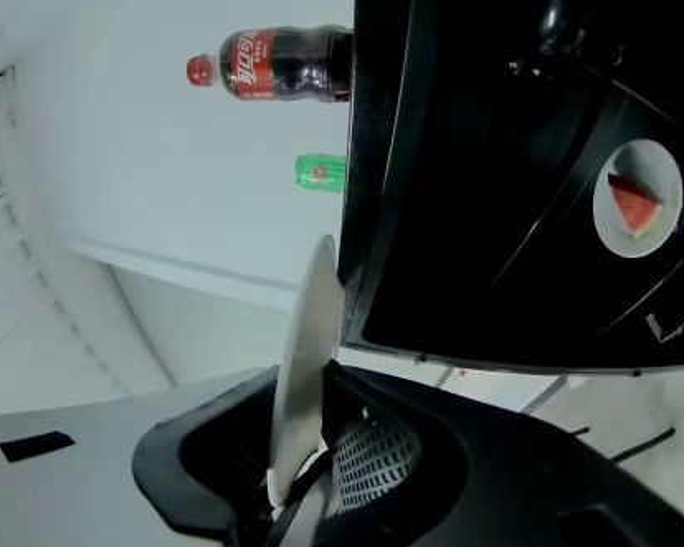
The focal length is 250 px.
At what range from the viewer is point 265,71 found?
0.144 meters

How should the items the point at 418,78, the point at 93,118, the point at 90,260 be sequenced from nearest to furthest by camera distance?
1. the point at 418,78
2. the point at 93,118
3. the point at 90,260

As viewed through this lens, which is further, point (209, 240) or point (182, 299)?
point (182, 299)

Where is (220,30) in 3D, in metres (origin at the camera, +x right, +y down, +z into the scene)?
(-0.240, -0.513, 0.344)

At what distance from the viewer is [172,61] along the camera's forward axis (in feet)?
1.256

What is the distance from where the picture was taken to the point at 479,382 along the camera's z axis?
108.4 cm

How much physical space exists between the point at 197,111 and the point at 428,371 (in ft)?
4.662

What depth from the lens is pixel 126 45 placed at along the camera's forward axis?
341 millimetres

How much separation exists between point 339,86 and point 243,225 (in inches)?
22.03

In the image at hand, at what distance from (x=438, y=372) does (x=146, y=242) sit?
4.801ft

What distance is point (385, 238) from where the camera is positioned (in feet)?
0.513

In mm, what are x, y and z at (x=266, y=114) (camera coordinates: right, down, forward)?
(-157, -346, 462)

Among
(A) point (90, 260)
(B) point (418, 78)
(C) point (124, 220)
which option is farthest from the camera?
(A) point (90, 260)

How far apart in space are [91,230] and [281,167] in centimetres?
98.0

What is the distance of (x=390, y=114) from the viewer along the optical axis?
0.317 ft

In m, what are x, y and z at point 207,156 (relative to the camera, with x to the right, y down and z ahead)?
(-0.337, -0.297, 0.531)

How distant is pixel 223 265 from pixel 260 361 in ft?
2.707

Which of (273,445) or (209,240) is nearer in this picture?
(273,445)

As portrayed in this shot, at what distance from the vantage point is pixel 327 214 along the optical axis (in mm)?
594

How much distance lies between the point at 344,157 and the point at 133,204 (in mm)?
758

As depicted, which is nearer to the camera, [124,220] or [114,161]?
[114,161]

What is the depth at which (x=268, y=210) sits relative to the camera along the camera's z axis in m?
0.608

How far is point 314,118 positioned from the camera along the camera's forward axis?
459mm
